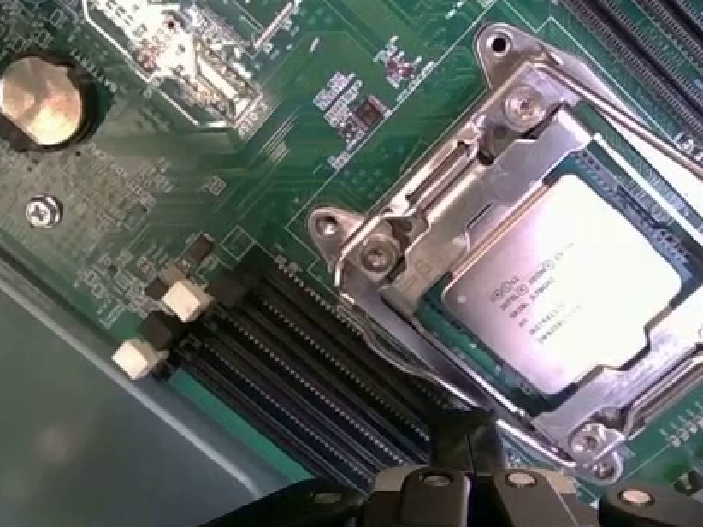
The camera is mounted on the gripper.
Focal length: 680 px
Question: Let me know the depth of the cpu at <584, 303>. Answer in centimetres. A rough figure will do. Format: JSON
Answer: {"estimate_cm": 15}

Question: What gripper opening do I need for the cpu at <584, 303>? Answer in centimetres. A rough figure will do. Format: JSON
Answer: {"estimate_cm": 4}

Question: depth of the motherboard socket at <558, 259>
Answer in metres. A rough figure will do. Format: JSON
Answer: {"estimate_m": 0.15}

